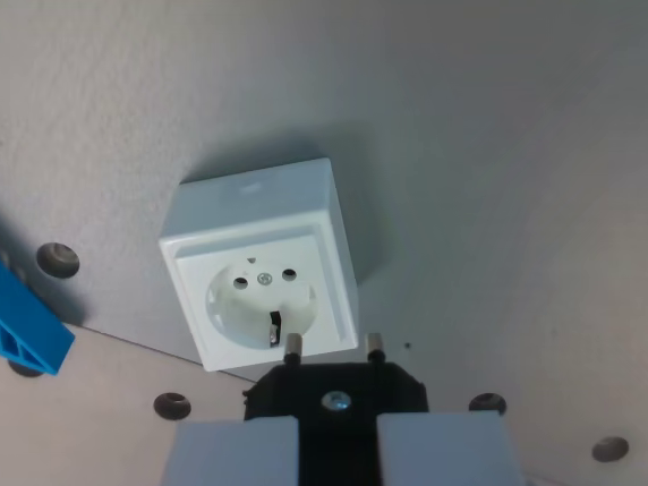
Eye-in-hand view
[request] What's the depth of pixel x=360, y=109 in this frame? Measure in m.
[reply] 0.261 meters.
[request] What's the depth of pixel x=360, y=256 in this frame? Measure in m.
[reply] 0.292 meters.
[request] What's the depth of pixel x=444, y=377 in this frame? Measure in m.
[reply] 0.324 meters.
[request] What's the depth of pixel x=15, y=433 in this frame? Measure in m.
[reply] 0.345 meters.
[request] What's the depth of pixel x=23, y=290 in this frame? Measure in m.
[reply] 0.292 meters.
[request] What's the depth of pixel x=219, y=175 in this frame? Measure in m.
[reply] 0.275 meters.
